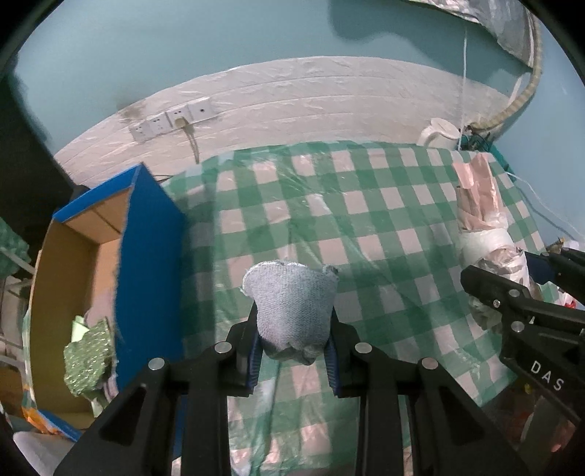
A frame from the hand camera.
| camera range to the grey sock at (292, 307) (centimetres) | 8.6 |
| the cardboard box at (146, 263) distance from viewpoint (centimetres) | 18.6 |
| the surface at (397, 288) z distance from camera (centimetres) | 24.4 |
